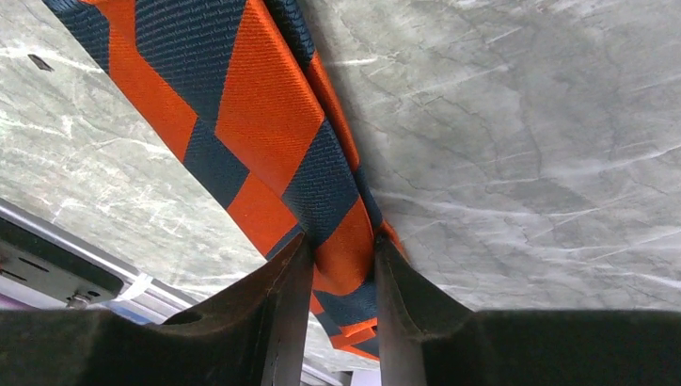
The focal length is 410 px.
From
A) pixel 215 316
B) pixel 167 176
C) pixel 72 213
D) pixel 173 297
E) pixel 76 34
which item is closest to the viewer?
pixel 215 316

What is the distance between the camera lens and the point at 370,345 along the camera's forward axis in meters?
0.20

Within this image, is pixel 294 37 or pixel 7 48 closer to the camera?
pixel 294 37

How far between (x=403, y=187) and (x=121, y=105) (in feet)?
0.29

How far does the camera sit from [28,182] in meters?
0.17

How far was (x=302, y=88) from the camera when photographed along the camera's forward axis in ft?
0.30

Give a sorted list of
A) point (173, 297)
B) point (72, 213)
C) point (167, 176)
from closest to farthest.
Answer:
point (167, 176) → point (72, 213) → point (173, 297)

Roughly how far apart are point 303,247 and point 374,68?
6.1 cm

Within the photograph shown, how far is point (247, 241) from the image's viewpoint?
17.5 centimetres

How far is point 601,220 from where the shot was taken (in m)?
0.12

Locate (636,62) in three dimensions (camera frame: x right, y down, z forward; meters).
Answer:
(0.059, -0.026, 0.078)

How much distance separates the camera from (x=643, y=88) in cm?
8.2

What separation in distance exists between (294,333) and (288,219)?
1.63 inches

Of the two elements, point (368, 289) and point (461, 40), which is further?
point (368, 289)

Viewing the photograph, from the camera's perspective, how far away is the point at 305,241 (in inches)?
5.28

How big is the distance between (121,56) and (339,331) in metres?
0.14

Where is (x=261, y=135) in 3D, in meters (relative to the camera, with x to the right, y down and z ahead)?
(-0.020, -0.015, 0.104)

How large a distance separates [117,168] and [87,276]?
4.75 inches

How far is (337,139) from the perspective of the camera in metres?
0.10

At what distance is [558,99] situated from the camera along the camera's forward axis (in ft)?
0.29

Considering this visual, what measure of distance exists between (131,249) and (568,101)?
20.4 cm

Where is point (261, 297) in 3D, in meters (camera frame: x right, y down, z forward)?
(-0.017, 0.022, 0.088)

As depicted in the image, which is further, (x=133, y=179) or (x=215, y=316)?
(x=133, y=179)
